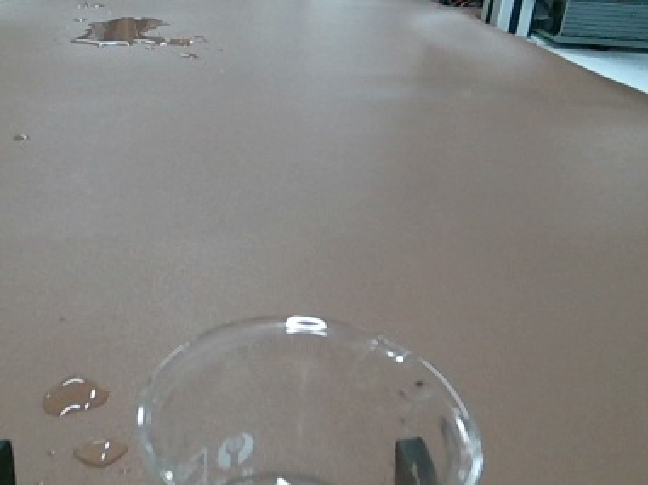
[request] Would pushing the cup to the left, as seen from the camera, move it toward the spill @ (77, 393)?
a) yes b) no
[reply] a
[request] Would sliding the cup a little rightward in the image bring it nearer to the spill?
a) no b) yes
[reply] a
